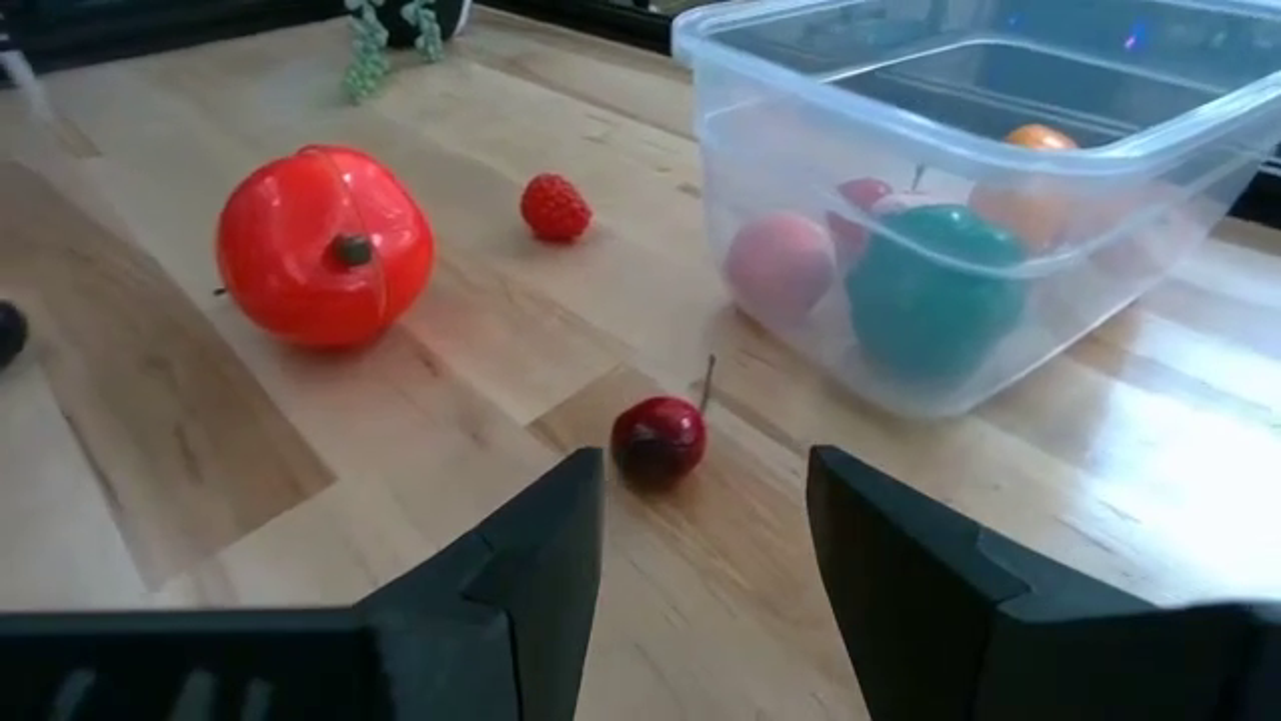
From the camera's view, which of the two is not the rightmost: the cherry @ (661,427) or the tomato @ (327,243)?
The tomato.

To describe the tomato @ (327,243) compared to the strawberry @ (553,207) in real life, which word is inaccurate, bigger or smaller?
Smaller.

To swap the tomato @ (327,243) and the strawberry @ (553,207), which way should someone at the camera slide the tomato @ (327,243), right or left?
Right.

